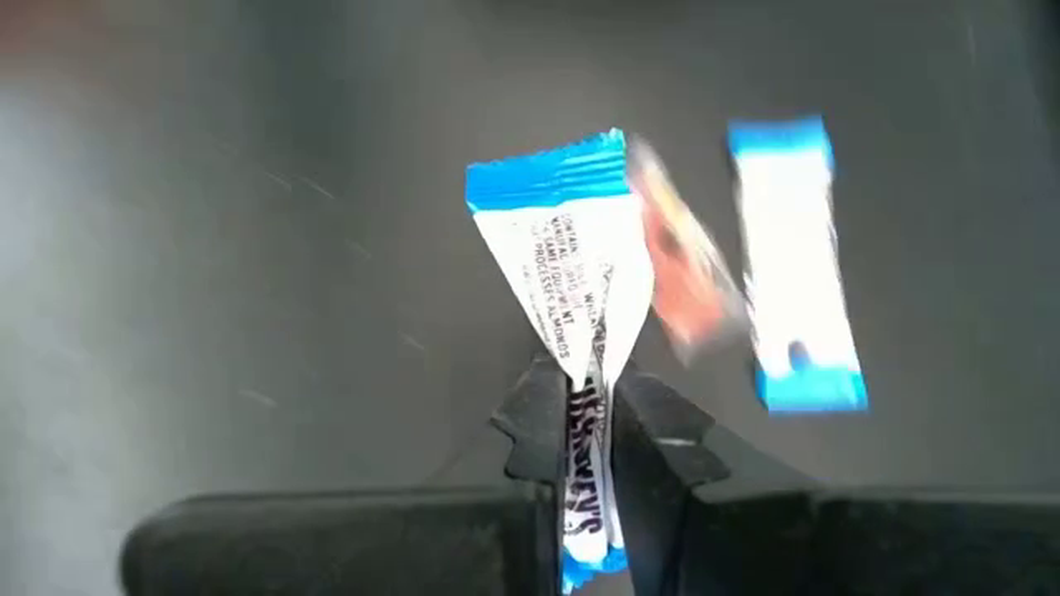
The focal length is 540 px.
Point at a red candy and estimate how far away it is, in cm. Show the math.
Position in the image: (688, 272)
Opposite edges: (629, 165), (717, 340)
Size in the image = √((717 - 629)² + (340 - 165)²) = 196 px
True size ≈ 6.9 cm
Distance = focal length × true size / size in the image = 540 × 6.9 / 196 = 19.0 cm
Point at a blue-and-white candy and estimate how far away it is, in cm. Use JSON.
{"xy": [563, 264], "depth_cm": 10.4}
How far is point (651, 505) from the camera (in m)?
0.073
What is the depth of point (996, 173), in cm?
18.6
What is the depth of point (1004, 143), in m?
0.187
